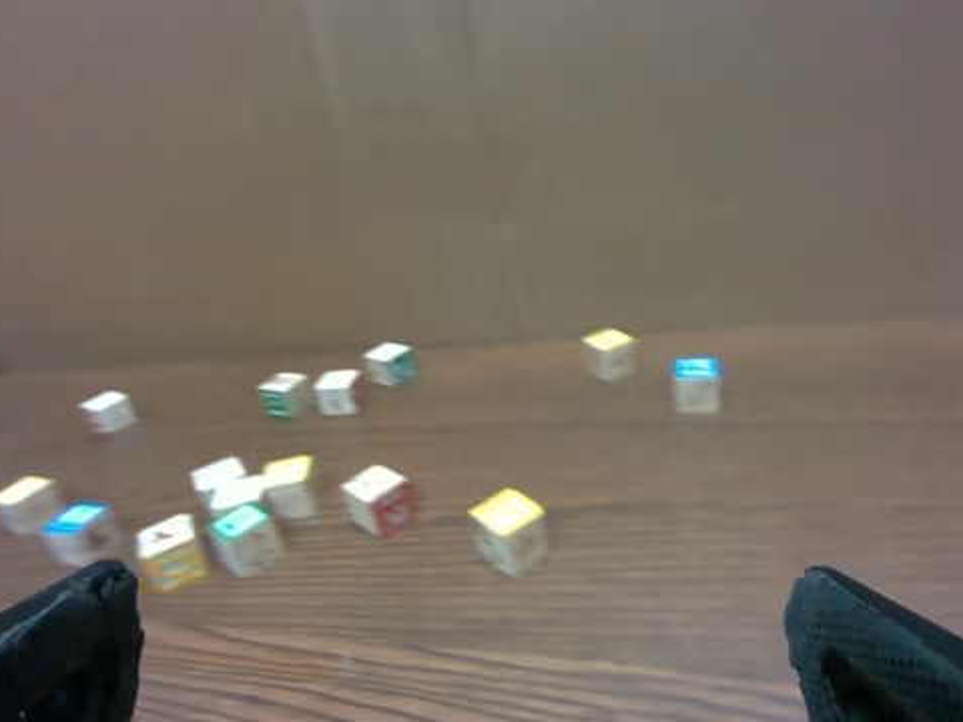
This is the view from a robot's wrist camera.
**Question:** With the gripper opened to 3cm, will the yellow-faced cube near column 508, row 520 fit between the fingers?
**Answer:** No

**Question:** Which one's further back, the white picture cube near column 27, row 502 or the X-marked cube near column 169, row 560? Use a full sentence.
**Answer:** Of the white picture cube near column 27, row 502 and the X-marked cube near column 169, row 560, the more remote from the camera is the white picture cube.

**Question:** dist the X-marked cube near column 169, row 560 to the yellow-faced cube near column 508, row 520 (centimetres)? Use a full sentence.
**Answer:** The estimated distance from the yellow-faced cube near column 508, row 520 to the X-marked cube near column 169, row 560 is 21.1cm.

